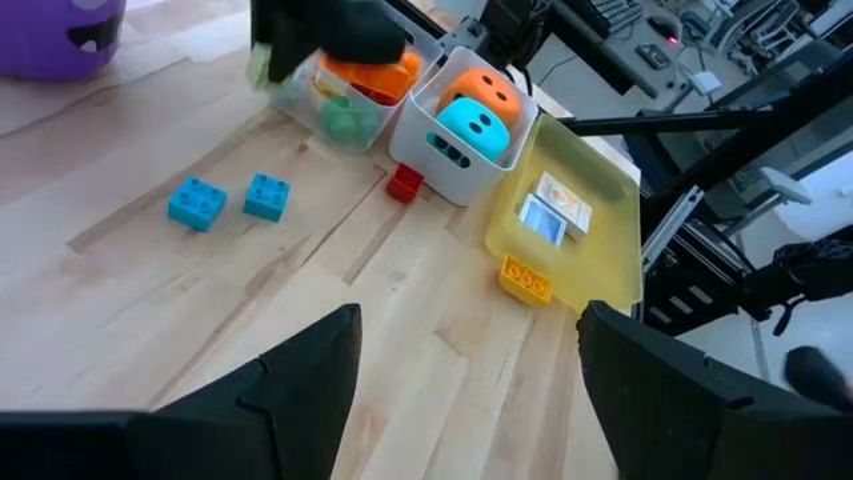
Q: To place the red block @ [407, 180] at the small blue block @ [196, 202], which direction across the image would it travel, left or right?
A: left
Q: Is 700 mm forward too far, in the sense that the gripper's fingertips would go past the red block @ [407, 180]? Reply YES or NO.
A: YES
